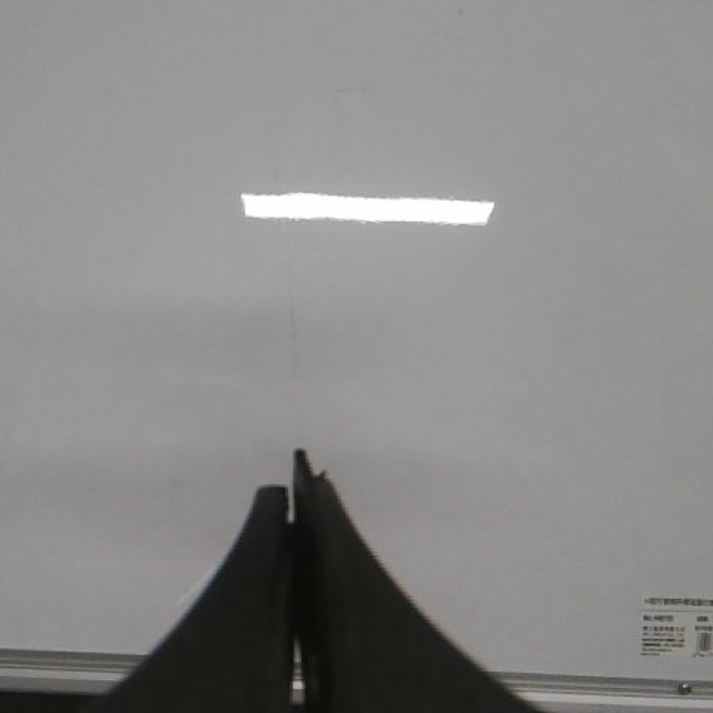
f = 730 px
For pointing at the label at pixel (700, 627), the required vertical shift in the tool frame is down.
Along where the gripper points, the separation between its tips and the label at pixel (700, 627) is 16.6 cm.
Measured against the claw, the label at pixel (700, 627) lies right.
